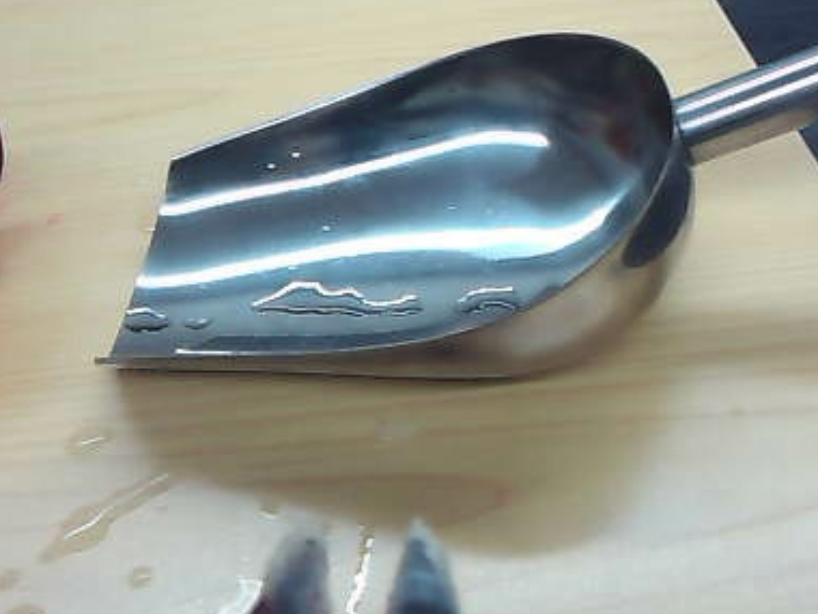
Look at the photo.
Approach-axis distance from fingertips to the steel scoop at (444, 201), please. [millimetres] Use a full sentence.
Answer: Measured along the approach axis, the fingertips are short of the steel scoop at (444, 201) by 183 millimetres.
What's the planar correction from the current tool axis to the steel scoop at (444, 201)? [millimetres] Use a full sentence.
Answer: Aligning the claw with the steel scoop at (444, 201) in the gripper's frame takes 2 millimetres right and 77 millimetres down.
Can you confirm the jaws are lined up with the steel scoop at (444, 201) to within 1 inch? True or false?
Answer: False.
